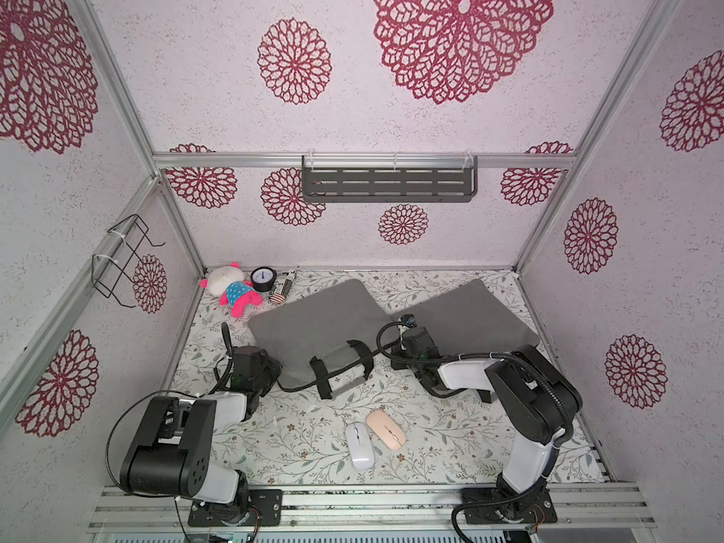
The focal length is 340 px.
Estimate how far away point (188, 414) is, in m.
0.51
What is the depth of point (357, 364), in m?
0.97
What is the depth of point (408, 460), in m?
0.82
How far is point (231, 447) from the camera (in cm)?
84.1
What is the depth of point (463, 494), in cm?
76.9
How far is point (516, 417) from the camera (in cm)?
52.8
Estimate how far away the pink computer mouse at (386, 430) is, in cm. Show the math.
Real span: about 12.1 cm
Edges: (369, 411), (402, 448)
Apparent span = sqrt((402 - 369)^2 + (448 - 411)^2) = 50 px
Depth = focal length * real span / apparent span = 340 * 12.1 / 50 = 82.3 cm
